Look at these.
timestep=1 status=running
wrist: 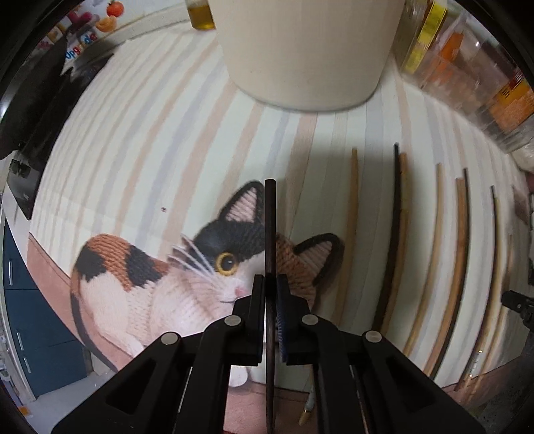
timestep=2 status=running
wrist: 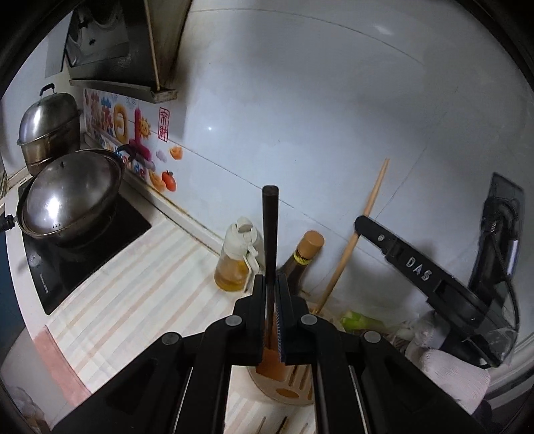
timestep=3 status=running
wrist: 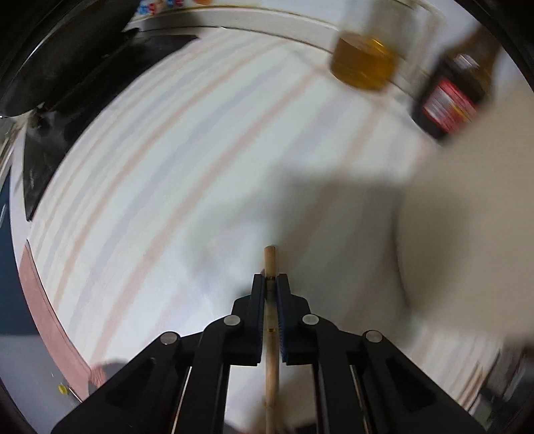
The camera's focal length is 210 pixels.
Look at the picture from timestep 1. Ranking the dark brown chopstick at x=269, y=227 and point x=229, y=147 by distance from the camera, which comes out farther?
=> Point x=229, y=147.
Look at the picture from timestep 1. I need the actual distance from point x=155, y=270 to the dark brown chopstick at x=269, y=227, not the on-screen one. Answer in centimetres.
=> Roughly 10.2cm.
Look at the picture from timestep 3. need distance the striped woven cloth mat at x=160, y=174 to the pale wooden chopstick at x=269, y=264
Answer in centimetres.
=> Roughly 11.3cm.
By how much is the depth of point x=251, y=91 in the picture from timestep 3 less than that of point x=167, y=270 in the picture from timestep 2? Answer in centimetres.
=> 26.9cm.
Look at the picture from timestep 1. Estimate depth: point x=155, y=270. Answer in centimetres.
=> Roughly 14.8cm.
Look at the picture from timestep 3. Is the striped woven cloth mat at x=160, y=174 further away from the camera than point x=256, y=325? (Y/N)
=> Y.
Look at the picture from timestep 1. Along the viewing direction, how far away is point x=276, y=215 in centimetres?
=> Roughly 13.7cm.
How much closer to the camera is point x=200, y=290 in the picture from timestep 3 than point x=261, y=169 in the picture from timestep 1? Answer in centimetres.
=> 2.8cm.
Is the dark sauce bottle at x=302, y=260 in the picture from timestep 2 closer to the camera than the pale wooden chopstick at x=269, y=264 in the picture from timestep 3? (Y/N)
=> N.
